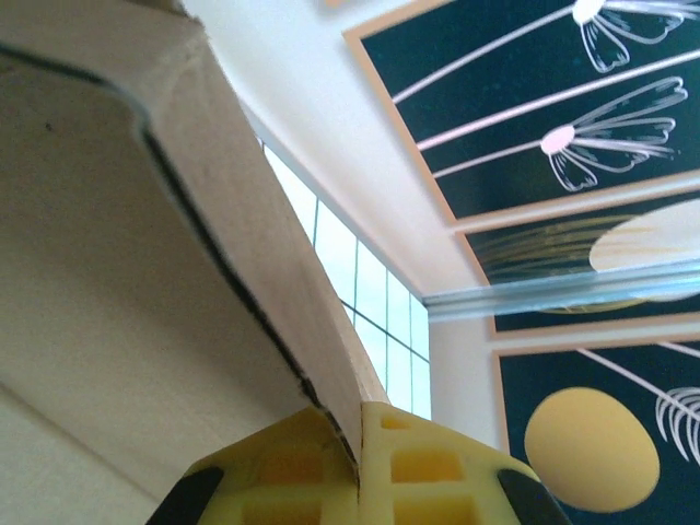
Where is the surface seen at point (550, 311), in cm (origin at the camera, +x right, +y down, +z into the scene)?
(35.9, 8.2, 76.2)

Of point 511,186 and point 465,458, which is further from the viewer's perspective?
point 511,186

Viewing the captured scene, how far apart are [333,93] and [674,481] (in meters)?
0.689

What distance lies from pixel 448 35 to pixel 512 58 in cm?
6.0

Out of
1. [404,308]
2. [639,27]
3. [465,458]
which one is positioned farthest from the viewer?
[404,308]

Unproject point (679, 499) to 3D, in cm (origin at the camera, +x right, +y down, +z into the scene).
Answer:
(45.7, 32.2, 59.1)

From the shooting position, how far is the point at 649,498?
0.604 meters

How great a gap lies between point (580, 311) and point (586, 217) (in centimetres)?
23.9

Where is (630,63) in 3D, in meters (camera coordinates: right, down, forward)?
(0.235, -0.167, 0.356)

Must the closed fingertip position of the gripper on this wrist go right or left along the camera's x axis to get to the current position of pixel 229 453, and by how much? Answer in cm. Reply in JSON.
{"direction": "left", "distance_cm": 2.0}

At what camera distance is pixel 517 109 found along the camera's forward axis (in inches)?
16.07

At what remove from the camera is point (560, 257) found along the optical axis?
26.85 inches

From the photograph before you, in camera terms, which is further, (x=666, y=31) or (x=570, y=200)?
(x=570, y=200)

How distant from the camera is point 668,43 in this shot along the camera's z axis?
0.338 metres

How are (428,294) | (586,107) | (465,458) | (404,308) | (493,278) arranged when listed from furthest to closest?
1. (428,294)
2. (493,278)
3. (404,308)
4. (586,107)
5. (465,458)

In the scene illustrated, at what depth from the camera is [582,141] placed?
44.2 centimetres

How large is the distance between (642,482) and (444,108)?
1.976ft

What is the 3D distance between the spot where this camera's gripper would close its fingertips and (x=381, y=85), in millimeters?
353

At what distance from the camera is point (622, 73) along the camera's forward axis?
0.365 metres

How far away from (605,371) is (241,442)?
767mm

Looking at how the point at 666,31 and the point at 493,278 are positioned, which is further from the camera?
the point at 493,278

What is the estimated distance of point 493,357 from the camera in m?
0.773

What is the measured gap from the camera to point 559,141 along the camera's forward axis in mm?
445

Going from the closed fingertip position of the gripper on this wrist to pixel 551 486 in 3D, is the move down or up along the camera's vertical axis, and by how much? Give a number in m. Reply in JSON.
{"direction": "down", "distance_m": 0.302}

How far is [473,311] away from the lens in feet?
2.662

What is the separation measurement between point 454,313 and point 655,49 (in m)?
0.551

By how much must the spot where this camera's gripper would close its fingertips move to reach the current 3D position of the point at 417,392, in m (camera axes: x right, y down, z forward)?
(0.106, 0.163, 0.577)
